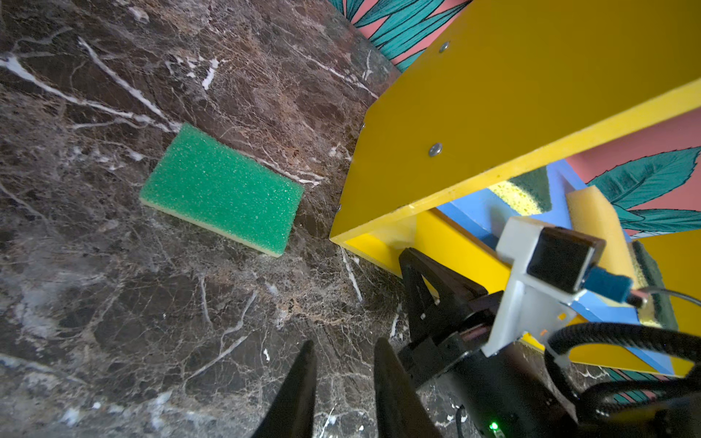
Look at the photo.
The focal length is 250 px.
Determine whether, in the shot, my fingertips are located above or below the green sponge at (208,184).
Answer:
Below
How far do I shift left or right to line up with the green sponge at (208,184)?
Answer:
Left: 4.3 inches
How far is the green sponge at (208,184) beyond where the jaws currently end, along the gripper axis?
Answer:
5.1 inches
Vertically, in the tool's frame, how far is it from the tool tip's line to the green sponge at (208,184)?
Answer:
Up: 0.6 inches
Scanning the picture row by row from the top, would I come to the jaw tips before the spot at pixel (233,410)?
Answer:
Yes
